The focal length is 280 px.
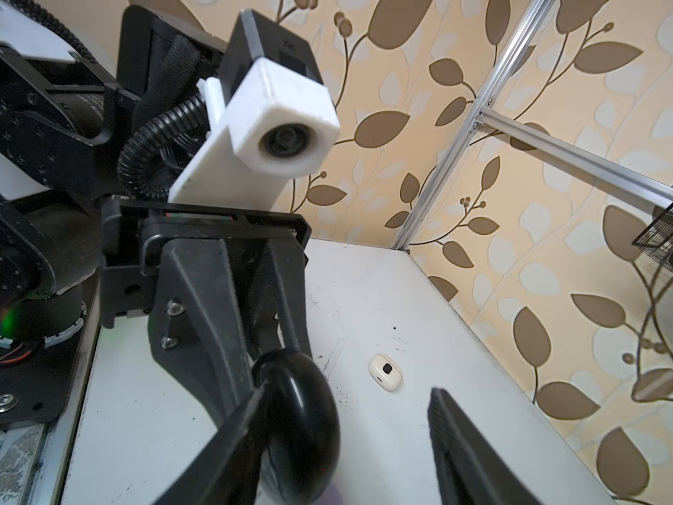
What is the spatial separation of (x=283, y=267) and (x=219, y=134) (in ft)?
0.207

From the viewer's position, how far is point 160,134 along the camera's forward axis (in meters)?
0.130

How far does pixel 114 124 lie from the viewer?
0.594ft

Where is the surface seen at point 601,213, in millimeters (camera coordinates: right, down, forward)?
(513, -71, 525)

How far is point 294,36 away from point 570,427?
0.752m

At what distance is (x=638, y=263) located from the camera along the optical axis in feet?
1.564

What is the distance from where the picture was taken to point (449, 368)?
54.5 centimetres

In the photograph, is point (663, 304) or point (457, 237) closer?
point (663, 304)

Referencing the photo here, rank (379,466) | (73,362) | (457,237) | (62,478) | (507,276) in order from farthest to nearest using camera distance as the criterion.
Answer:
(457,237)
(507,276)
(379,466)
(73,362)
(62,478)

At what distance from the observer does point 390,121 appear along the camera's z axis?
0.678m

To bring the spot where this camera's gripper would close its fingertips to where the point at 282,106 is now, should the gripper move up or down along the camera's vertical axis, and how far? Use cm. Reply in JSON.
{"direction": "up", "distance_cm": 9.1}

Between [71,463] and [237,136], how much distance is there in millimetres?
315

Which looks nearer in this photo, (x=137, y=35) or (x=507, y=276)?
(x=137, y=35)

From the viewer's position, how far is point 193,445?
11.52 inches

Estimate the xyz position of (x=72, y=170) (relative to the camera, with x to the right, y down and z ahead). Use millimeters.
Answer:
(-162, -48, 181)

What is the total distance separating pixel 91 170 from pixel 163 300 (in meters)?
0.114

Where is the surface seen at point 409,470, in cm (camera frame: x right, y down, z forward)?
(9.3, 25.7, 36.0)

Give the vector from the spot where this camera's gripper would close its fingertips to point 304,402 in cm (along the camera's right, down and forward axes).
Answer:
(-1.4, -0.1, 0.1)

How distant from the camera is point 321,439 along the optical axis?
9.3 cm

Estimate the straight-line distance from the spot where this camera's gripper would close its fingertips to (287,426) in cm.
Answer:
2.0

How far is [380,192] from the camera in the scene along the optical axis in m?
0.800

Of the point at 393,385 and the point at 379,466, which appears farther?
the point at 393,385

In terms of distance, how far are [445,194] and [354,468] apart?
0.702 metres

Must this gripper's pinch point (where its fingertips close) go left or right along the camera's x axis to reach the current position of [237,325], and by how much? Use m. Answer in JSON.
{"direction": "left", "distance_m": 0.042}

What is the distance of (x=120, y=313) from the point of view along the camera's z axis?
0.476ft

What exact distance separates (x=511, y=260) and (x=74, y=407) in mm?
769

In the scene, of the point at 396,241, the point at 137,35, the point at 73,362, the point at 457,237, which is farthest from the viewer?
the point at 396,241
